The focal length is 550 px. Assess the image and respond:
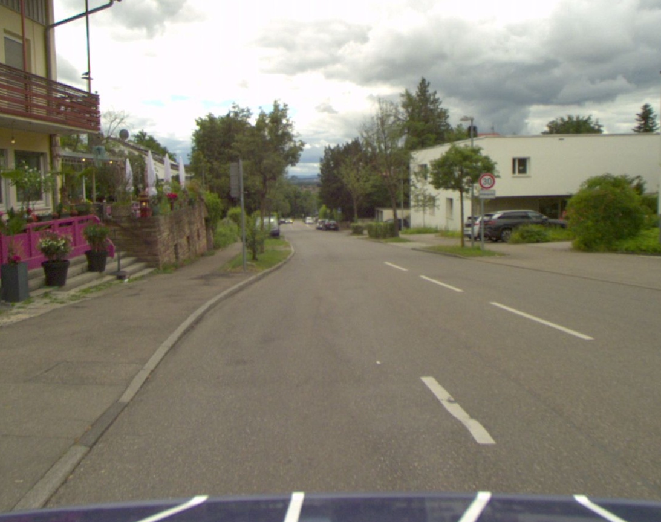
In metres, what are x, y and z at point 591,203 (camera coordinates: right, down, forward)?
(9.52, -2.19, 20.85)

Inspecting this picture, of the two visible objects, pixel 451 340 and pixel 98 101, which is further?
pixel 98 101

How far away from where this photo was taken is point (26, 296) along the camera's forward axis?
34.0 ft

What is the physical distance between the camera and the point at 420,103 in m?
76.7

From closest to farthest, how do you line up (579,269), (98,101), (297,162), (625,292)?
(625,292)
(98,101)
(579,269)
(297,162)

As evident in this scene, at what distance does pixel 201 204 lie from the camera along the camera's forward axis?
26035mm

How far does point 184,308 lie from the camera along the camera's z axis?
10226 mm

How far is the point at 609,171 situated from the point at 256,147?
3379 centimetres

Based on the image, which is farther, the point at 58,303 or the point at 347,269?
the point at 347,269

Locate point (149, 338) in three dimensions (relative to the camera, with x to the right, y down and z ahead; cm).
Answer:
(-262, 108, 782)

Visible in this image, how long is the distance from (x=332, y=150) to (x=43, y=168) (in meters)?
61.0

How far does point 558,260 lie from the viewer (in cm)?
2166

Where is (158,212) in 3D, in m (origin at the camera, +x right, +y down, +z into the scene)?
(-5.37, -1.50, 16.52)

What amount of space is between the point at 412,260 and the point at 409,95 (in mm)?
53249

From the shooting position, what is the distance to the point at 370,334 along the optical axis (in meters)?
8.74

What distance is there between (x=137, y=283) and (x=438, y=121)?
64236mm

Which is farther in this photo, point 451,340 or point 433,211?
point 433,211

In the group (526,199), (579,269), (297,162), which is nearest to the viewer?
(579,269)

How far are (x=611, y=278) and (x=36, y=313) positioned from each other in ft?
47.5

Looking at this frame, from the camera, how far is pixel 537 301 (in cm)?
1208

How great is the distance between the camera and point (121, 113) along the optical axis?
96.7 ft

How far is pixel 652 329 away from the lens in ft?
29.9

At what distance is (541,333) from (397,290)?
17.8 ft
